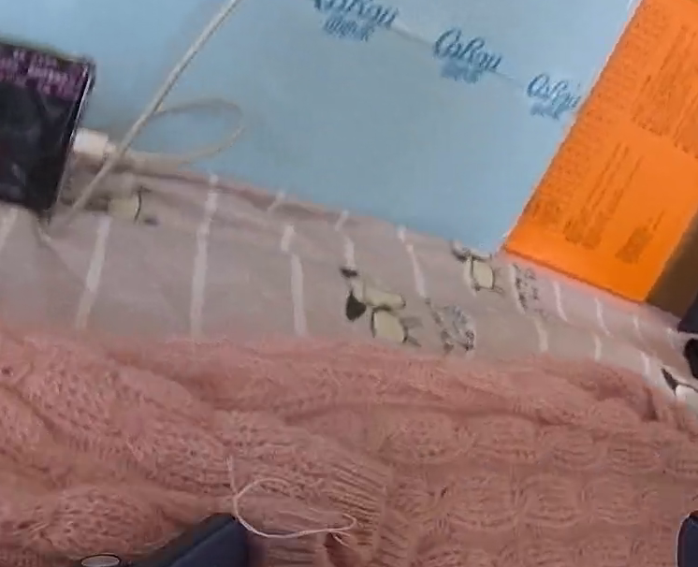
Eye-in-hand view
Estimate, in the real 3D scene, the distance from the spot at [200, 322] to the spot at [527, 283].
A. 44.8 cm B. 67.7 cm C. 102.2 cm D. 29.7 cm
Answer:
D. 29.7 cm
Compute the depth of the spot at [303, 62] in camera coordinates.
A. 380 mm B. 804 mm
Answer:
A. 380 mm
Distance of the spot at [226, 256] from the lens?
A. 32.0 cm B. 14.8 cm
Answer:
A. 32.0 cm
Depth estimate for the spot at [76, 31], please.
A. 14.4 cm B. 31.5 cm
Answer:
B. 31.5 cm
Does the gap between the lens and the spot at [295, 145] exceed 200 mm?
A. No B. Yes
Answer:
B. Yes
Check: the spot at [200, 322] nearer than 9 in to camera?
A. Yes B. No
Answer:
B. No
